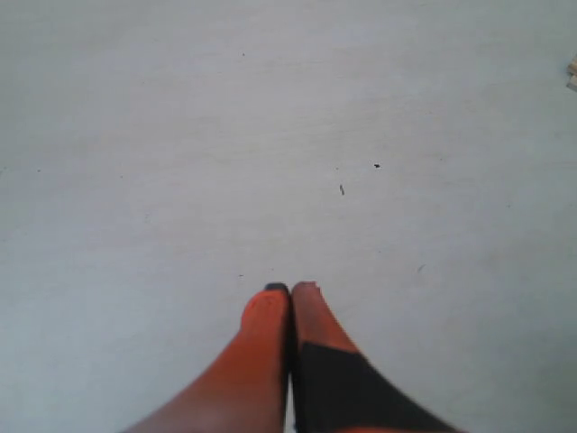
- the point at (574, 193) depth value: 0.35 metres
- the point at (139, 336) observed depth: 0.31 metres
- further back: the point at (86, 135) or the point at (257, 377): the point at (86, 135)
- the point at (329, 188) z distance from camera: 0.35 metres
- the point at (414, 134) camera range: 0.37 metres
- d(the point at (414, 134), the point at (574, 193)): 0.13 metres
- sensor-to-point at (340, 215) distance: 0.34 metres
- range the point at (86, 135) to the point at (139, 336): 0.17 metres
